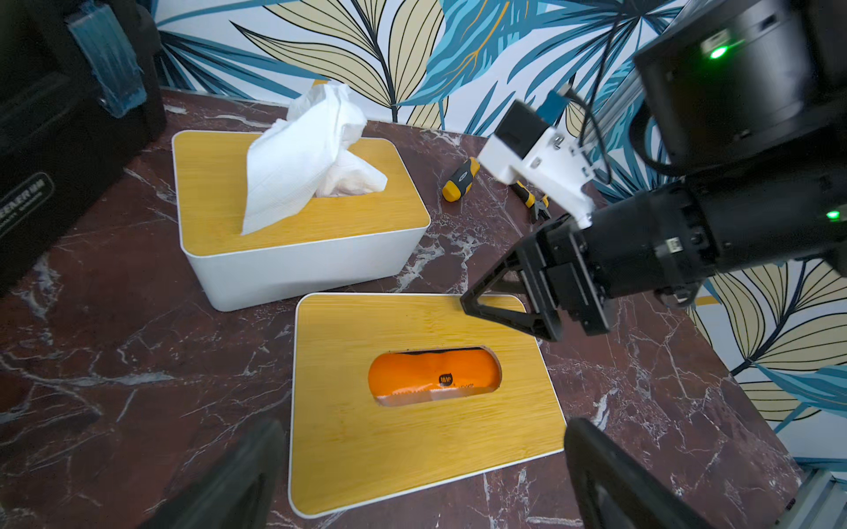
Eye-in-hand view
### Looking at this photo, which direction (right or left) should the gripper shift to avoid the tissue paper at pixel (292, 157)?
right

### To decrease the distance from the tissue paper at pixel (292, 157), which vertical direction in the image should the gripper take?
up

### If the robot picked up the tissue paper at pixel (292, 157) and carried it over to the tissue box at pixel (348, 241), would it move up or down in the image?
down

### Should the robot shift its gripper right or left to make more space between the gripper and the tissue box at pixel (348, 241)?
right

